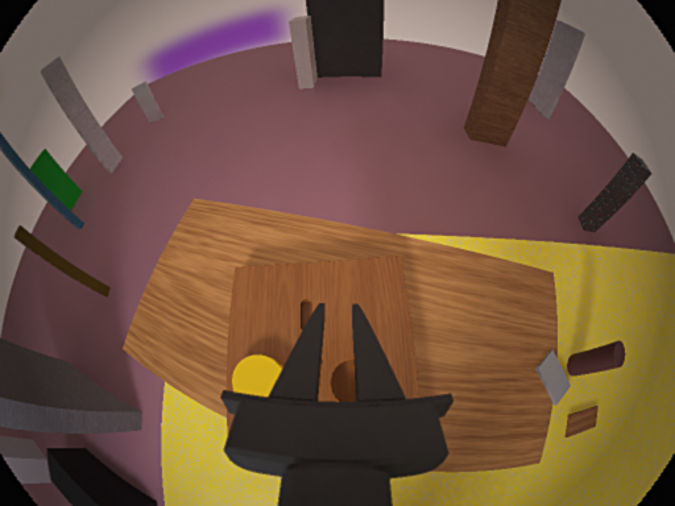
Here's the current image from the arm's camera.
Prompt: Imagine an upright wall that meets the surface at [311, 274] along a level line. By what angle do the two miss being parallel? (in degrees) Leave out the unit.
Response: 90

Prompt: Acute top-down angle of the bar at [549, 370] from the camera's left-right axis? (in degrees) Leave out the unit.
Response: 62

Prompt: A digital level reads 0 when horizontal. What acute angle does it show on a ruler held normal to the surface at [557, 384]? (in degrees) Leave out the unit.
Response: 89

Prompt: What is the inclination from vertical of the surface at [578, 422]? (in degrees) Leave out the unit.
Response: 90

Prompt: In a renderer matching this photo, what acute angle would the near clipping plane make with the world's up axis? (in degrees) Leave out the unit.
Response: 62

